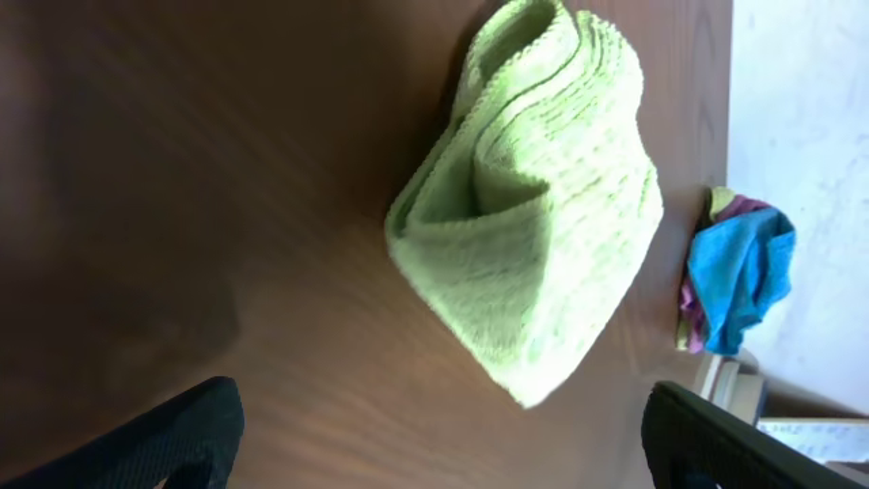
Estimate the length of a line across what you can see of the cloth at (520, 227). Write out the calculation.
Actual span ≈ 11.7 cm
Opposite edges: (463, 343), (617, 32)
Span in pixels = √((617 − 463)² + (343 − 32)²) = 347 px
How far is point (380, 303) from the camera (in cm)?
15.2
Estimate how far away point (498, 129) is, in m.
0.133
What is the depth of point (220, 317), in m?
0.110
